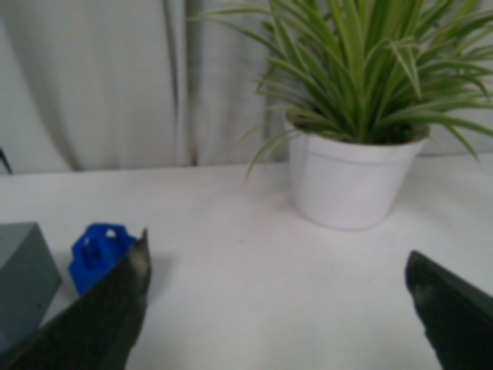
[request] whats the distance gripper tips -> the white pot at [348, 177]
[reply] Approx. 0.283 meters
